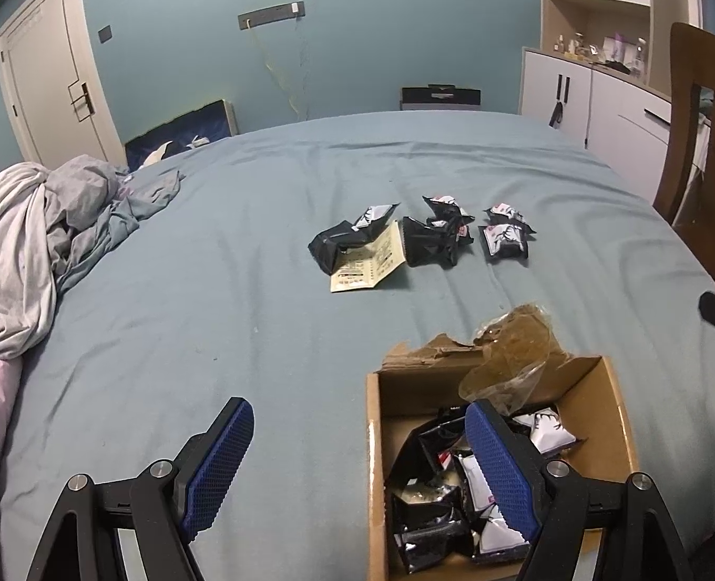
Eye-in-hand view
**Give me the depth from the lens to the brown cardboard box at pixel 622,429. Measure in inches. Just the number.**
5.8

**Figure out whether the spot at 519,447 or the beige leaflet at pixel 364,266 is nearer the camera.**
spot at 519,447

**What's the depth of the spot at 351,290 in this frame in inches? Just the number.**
13.5

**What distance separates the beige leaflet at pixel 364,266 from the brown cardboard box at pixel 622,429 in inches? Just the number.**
11.7

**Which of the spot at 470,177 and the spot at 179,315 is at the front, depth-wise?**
spot at 179,315

